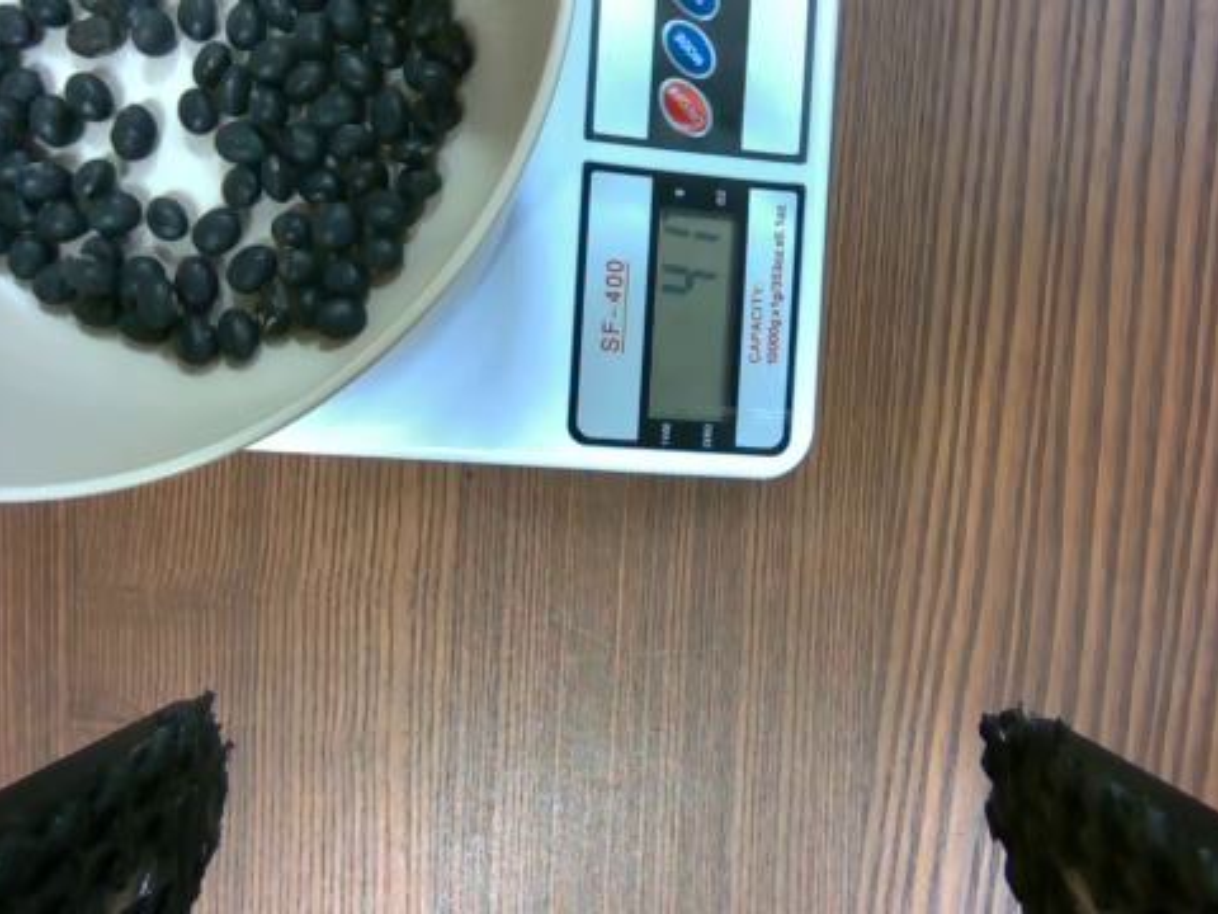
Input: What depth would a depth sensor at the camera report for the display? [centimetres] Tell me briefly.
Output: In camera coordinates, the display has a depth of 20.3 centimeters.
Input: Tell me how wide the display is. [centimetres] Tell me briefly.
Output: The real-world width of the display is close to 1.9 centimeters.
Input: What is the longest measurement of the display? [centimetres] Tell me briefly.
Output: The real-world length of the display comes to approximately 5.1 centimeters.
